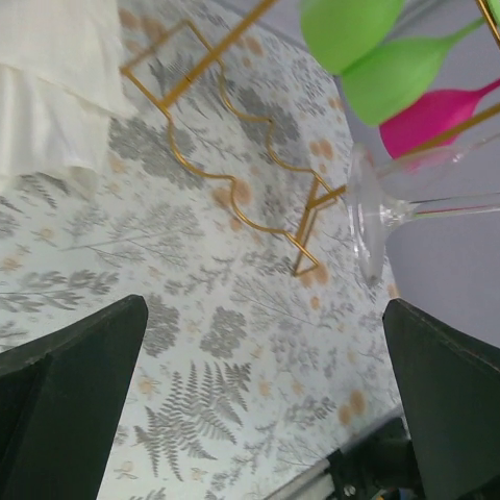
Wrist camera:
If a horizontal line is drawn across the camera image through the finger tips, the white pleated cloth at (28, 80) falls above it.
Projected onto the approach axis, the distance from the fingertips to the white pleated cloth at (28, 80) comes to 24.6 cm.
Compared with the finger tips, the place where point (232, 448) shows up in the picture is lower.
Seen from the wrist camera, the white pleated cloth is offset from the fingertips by 19.8 cm to the left.
